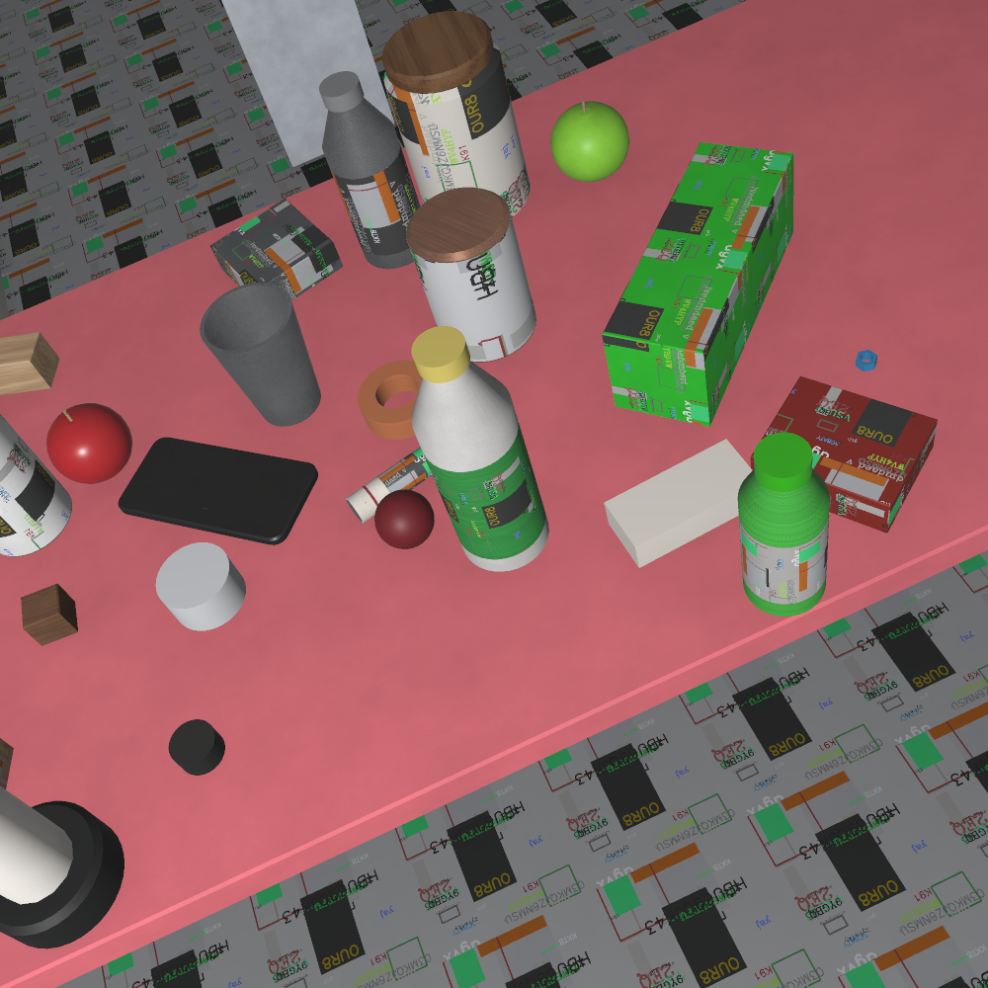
shallower of the ball @ (404, 519) and the bottle @ (369, 171): The ball
shallower of the surface at (633, 93) and the surface at (739, 351): The surface at (739, 351)
shallower of the surface at (475, 3) and the block @ (679, 503): The block @ (679, 503)
shallower of the surface at (458, 34) and the surface at (103, 891): The surface at (103, 891)
further back: the surface at (787, 183) or the surface at (78, 893): The surface at (787, 183)
true distance the bottle @ (369, 171) to the battery @ (389, 483): 0.25 meters
distance camera to the battery @ (389, 483): 0.79 meters
